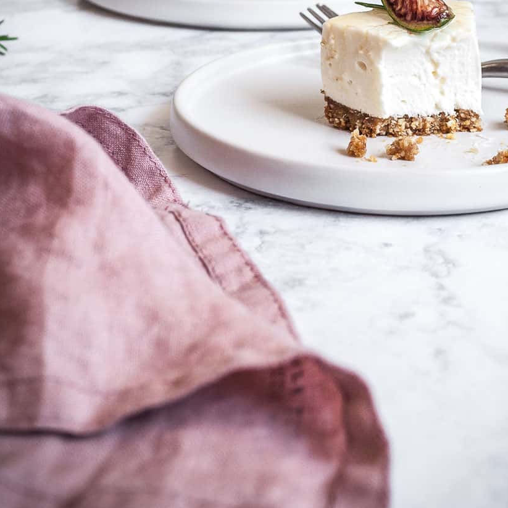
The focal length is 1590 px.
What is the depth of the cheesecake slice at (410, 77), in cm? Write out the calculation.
Opposite edges: (320, 69), (481, 69)
Actual size ≈ 7.3 cm
Size in pixels = 481 - 320 = 161 px
Depth = focal length * actual size / size in pixels = 1590 * 7.3 / 161 = 72.1 cm
